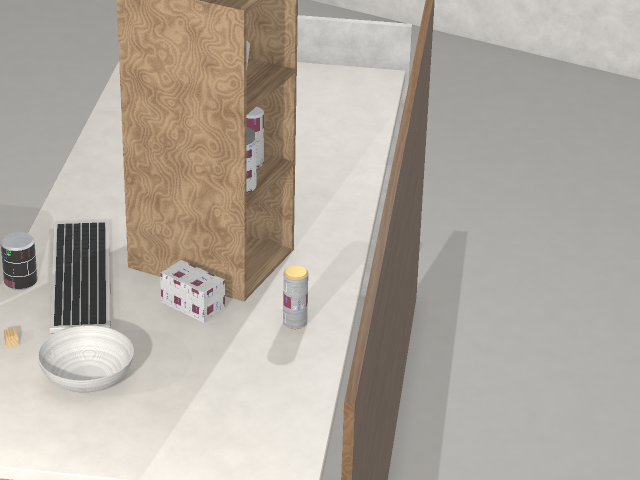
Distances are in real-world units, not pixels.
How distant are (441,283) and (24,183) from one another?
1459 millimetres

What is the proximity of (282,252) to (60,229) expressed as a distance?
20.59 inches

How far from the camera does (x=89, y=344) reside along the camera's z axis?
3.68 metres

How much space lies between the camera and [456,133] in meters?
6.17

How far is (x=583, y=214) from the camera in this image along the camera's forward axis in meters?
5.72

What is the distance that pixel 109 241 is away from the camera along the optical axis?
4054 mm

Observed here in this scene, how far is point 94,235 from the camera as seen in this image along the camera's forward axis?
406.5 cm

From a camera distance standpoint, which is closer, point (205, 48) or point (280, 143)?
point (205, 48)

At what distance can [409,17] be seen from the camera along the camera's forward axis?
6.92 m

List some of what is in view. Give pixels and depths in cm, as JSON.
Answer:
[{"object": "bowl", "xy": [85, 357], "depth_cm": 366.8}, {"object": "can", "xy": [295, 297], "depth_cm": 374.2}]

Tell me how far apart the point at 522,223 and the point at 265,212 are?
180.5 centimetres

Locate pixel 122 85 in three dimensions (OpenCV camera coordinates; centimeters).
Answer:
(-42.1, -32.9, 373.8)

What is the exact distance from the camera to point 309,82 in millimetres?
4793

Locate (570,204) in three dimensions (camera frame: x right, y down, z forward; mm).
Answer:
(824, -117, 5771)

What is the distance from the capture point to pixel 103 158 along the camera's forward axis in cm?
440.9

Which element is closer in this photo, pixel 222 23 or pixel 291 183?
pixel 222 23

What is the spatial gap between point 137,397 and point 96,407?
0.09 m

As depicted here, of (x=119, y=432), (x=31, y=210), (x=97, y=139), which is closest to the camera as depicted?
(x=119, y=432)
